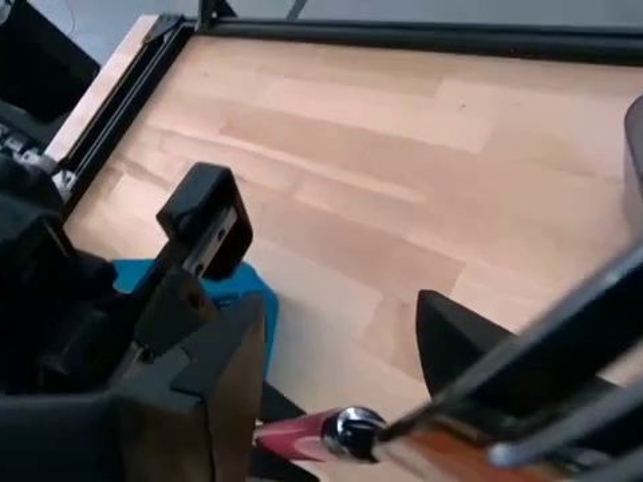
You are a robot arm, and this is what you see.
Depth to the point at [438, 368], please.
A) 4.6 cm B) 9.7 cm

B) 9.7 cm

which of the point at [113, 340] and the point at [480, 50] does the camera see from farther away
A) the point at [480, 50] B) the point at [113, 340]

A) the point at [480, 50]

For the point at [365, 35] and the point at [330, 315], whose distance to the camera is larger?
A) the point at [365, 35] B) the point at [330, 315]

A) the point at [365, 35]

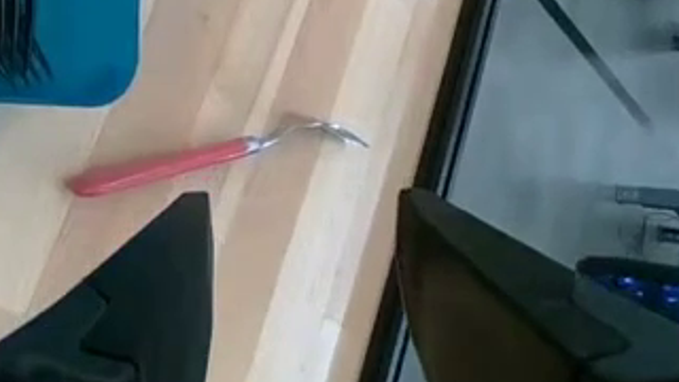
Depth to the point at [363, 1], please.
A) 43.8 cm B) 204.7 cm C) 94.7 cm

A) 43.8 cm

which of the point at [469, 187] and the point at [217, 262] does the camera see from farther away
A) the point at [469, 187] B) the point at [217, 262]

A) the point at [469, 187]

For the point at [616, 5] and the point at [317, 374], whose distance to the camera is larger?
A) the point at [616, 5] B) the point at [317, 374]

A) the point at [616, 5]

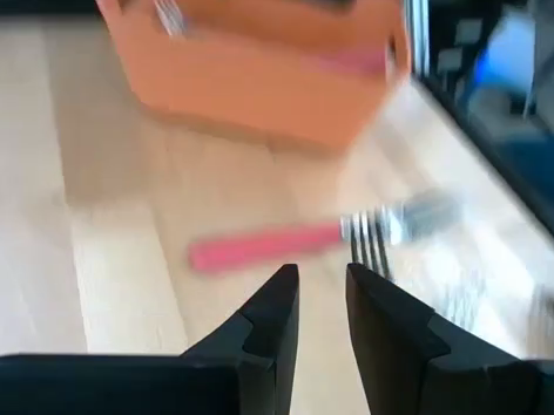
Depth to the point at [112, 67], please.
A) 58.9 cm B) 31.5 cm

B) 31.5 cm

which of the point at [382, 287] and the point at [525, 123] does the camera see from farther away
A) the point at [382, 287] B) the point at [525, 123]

B) the point at [525, 123]

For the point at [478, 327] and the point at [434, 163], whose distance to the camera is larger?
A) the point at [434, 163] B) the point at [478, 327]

A) the point at [434, 163]

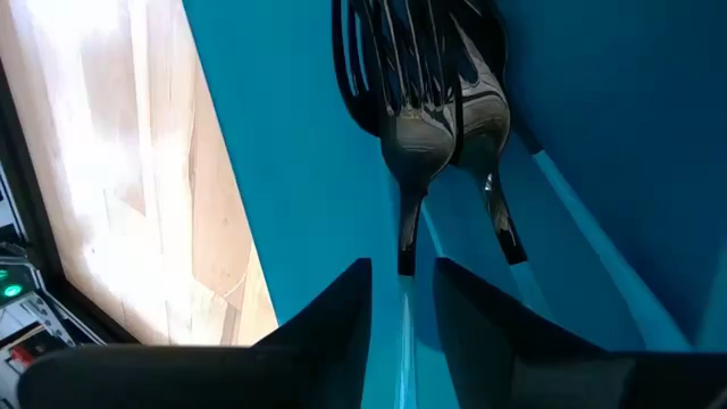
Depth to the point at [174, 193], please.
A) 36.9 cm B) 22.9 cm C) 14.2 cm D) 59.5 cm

B) 22.9 cm

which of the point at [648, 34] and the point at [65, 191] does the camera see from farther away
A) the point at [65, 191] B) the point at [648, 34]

A) the point at [65, 191]

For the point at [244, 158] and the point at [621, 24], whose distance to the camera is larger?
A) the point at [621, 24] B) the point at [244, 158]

B) the point at [244, 158]

